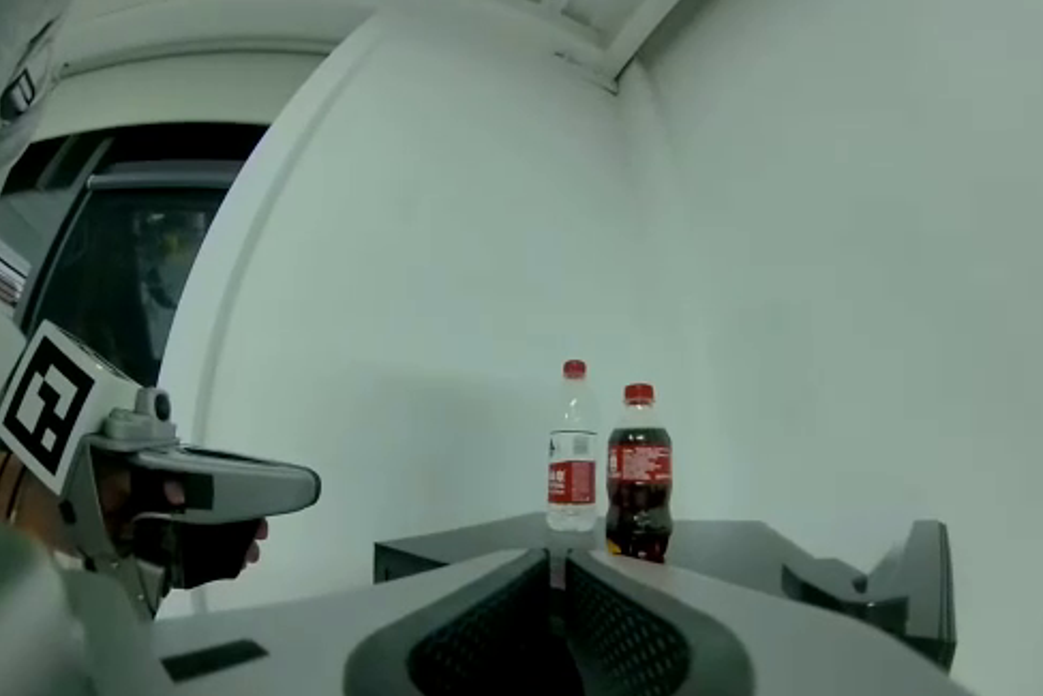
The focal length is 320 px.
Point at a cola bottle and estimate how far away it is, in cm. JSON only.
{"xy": [641, 474], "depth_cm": 26.9}
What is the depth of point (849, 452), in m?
0.432
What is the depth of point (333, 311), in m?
0.509
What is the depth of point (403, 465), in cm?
52.5
